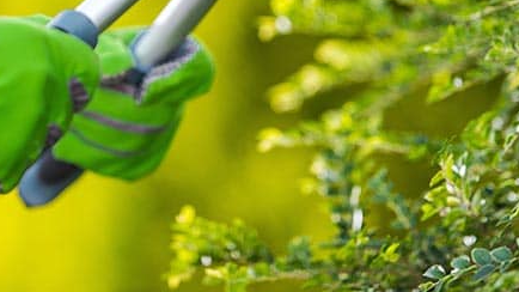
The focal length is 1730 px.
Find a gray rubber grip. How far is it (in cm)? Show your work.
Location: (47, 180)
Endpoints: (22, 196), (71, 164)
Size in the image = sqrt((71 - 22)^2 + (196 - 164)^2) = 59 px
True size: about 4.1 cm
Depth = focal length * true size / size in the image = 1730 * 4.1 / 59 = 120.2 cm
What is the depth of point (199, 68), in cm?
121.1
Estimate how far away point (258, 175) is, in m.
1.651
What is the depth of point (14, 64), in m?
1.012
